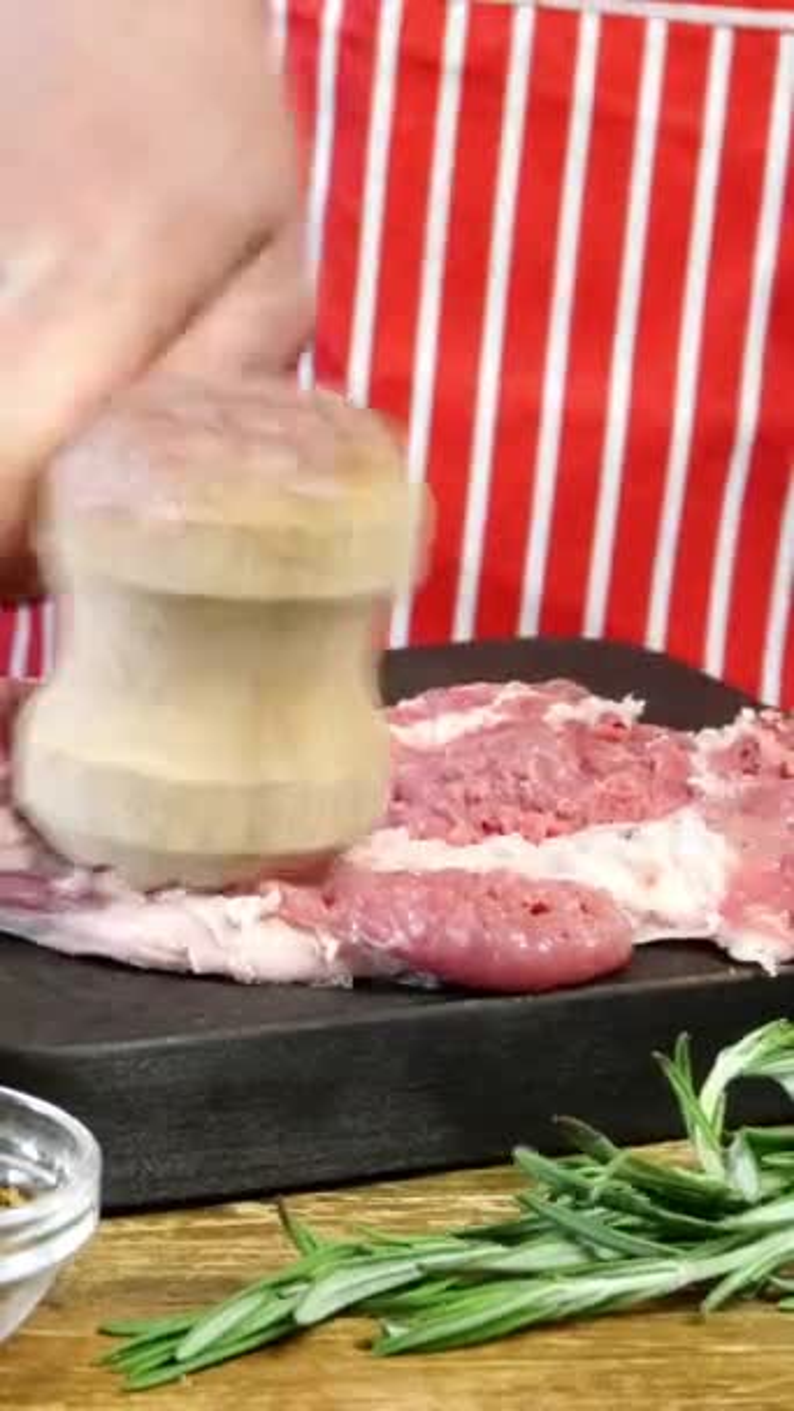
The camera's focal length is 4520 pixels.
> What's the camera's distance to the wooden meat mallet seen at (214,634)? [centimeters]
74.7cm
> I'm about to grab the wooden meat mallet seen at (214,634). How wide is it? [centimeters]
5.3cm
